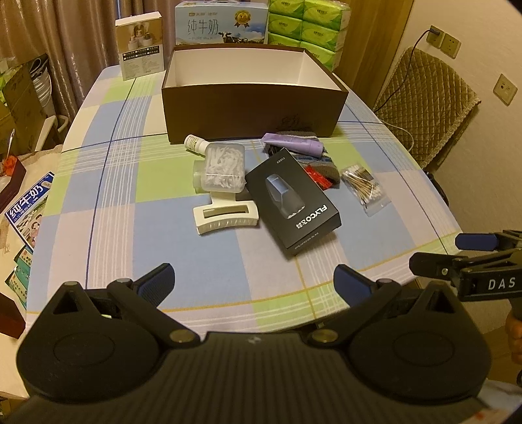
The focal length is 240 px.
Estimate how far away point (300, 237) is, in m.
0.289
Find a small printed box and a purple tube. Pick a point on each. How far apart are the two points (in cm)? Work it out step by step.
Small printed box: pixel (141, 45), depth ≈ 50.3 cm
Purple tube: pixel (292, 143), depth ≈ 41.3 cm
Gap in the image plane ≈ 50.0 cm
Depth gap = 50.3 - 41.3 = 9.0 cm
Distance = sqrt(gap in the image plane^2 + depth gap^2) = sqrt(50.0^2 + 9.0^2) = 50.8 cm
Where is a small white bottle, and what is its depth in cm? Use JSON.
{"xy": [195, 143], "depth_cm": 40.5}
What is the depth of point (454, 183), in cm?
74.1
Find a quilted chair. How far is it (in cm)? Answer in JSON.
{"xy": [431, 103], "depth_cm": 69.9}
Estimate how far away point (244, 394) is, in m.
0.040
